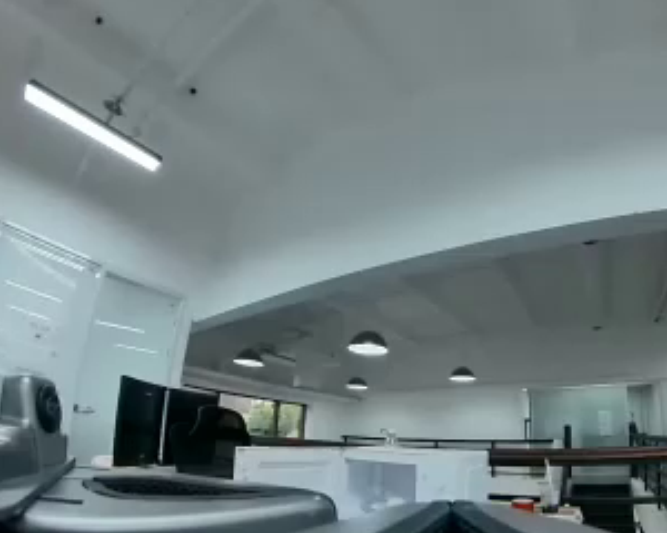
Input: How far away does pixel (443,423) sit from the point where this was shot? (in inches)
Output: 226.2in
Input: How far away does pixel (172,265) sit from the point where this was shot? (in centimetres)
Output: 399.8cm
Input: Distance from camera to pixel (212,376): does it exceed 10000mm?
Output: no
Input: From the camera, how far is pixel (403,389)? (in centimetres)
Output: 655.4cm
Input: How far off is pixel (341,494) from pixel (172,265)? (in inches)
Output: 143.1in
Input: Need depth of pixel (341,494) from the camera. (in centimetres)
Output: 94.9cm
